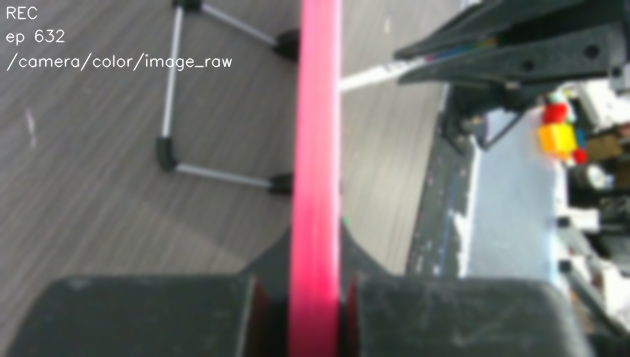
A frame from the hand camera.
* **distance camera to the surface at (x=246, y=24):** 13.5 in
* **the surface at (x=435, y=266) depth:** 18.4 in
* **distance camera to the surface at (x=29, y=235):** 8.2 in
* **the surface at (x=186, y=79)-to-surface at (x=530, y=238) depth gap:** 16.4 in
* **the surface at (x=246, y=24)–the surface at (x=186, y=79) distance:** 3.7 in
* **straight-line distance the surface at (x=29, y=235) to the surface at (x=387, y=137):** 14.6 in
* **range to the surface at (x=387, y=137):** 17.9 in
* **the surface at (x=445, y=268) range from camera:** 18.9 in
